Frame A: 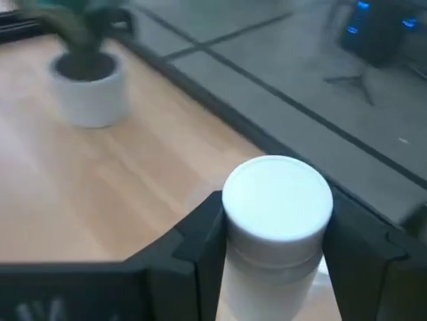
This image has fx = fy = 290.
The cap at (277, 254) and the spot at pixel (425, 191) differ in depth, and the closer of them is the cap at (277, 254).
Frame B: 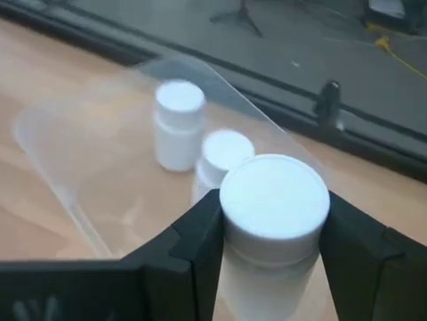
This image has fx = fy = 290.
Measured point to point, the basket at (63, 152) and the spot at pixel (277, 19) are 243.3 centimetres apart.
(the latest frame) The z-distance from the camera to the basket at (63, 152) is 26.6 centimetres.
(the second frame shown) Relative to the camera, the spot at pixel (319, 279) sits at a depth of 22.3 centimetres.
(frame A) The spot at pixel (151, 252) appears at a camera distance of 6.4 centimetres.
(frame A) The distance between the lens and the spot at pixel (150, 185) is 36.7 centimetres.
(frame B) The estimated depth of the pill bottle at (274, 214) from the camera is 8.6 centimetres.
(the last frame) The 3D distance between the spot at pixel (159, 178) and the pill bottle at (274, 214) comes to 18.9 centimetres.
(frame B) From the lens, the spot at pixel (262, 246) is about 8.5 centimetres away.
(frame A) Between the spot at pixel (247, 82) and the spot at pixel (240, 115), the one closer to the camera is the spot at pixel (240, 115).
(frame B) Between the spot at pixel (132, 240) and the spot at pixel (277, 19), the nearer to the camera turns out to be the spot at pixel (132, 240).
